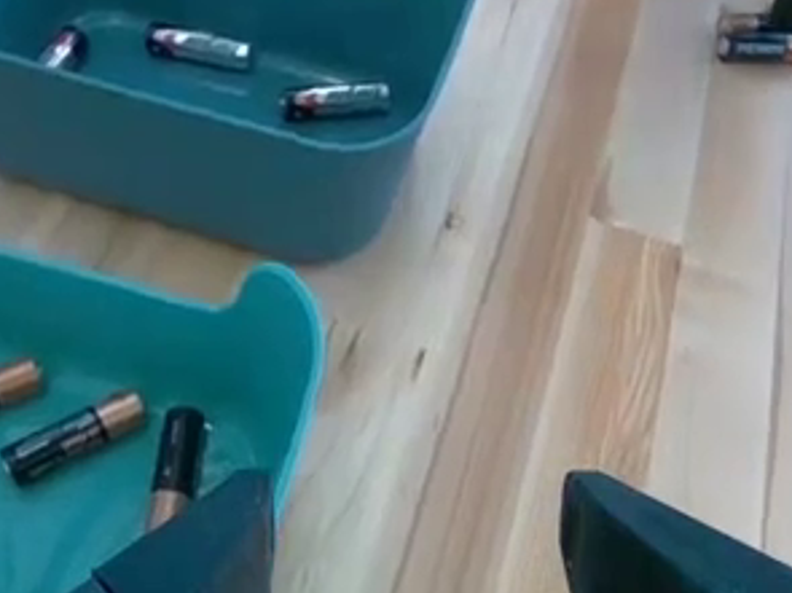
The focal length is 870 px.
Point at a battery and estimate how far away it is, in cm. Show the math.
Position in the image: (210, 49)
Edges: (146, 37), (251, 57)
Size in the image = √((251 − 146)² + (57 − 37)²) = 107 px
True size ≈ 5.1 cm
Depth = focal length × true size ÷ size in the image = 870 × 5.1 ÷ 107 = 41.5 cm
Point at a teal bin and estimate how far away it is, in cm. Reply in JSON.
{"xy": [157, 138], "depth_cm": 30.9}
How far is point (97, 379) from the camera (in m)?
0.313
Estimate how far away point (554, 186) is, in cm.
40.2
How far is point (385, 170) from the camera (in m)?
0.311
